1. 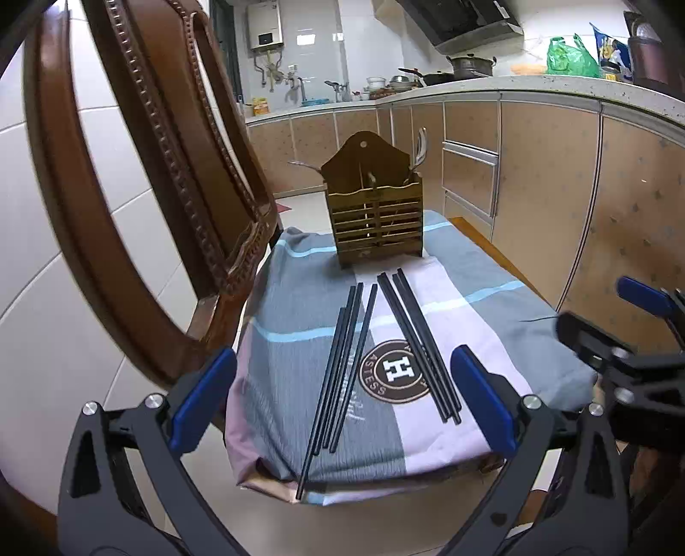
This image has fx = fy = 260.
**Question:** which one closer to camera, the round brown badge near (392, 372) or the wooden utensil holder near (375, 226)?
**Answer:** round brown badge

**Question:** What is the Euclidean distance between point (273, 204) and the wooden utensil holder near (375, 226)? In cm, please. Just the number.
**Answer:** 21.3

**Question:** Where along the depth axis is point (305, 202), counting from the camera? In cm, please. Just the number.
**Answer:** 214.3

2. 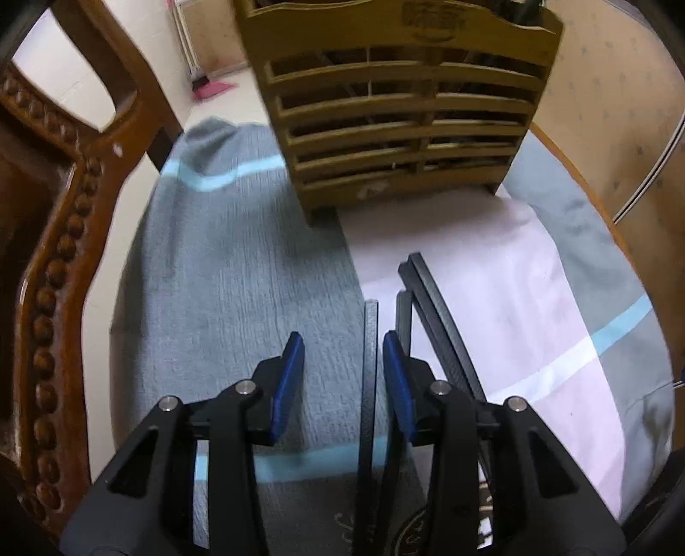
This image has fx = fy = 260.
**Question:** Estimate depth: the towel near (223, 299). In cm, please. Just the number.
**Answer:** 14.4

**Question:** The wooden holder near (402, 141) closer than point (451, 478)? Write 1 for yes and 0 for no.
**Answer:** 0

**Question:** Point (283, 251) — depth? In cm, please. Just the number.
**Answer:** 15.6

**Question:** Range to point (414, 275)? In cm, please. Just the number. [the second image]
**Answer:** 13.9

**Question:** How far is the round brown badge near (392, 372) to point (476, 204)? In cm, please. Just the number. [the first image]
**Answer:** 91.9

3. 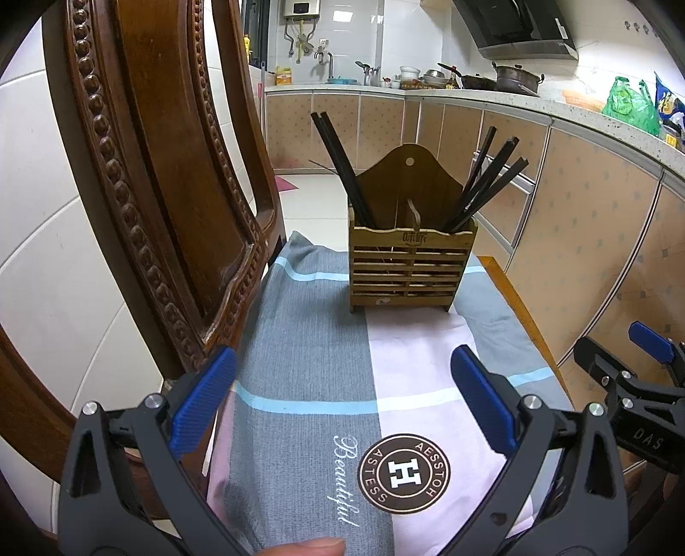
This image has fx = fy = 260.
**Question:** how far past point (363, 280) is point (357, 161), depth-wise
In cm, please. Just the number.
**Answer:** 181.3

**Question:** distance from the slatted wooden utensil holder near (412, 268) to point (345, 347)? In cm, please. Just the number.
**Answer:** 12.0

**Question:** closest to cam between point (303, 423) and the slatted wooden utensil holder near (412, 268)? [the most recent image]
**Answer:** point (303, 423)

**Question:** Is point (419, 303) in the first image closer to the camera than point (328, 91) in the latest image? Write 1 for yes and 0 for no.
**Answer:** 1

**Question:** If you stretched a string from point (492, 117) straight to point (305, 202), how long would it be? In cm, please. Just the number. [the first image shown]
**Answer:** 167.6

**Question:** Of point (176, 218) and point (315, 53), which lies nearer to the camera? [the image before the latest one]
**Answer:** point (315, 53)

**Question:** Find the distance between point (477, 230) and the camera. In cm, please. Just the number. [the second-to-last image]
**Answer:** 14.9

